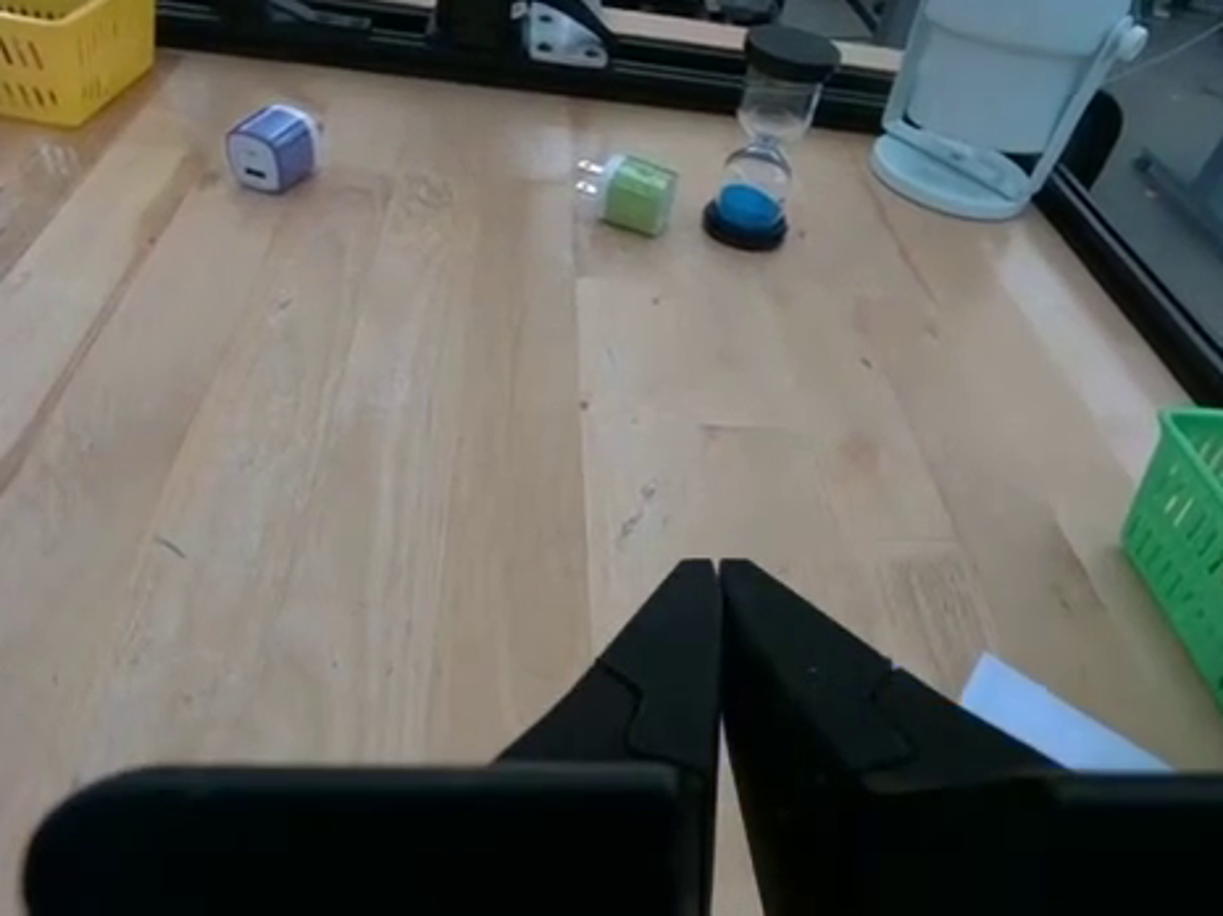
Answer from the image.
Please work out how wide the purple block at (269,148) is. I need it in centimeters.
4.2 centimeters.
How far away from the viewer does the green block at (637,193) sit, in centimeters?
42.8 centimeters.
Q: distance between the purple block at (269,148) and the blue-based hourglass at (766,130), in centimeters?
23.8 centimeters.
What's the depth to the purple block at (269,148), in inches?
15.8 inches.
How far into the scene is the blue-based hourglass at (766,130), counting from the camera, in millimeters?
416 millimeters.
